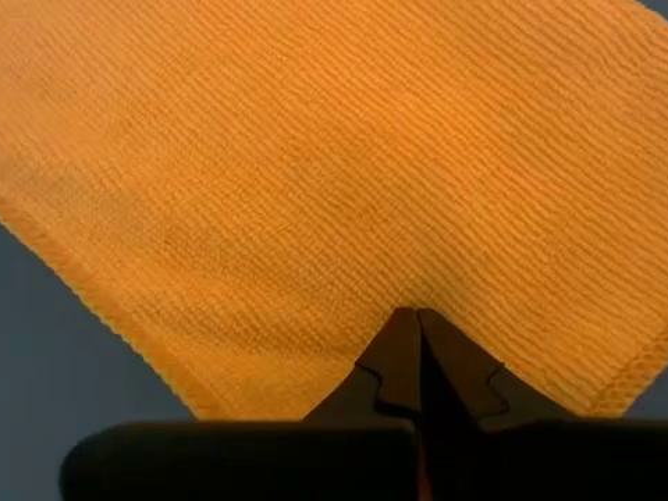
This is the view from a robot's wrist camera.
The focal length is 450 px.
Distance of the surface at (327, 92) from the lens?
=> 4.9 inches
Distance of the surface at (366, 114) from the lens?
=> 4.8 inches
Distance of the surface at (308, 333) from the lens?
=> 4.7 inches
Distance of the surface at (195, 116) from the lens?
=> 5.2 inches
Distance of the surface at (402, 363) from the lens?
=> 2.9 inches
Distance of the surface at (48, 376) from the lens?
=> 5.3 inches
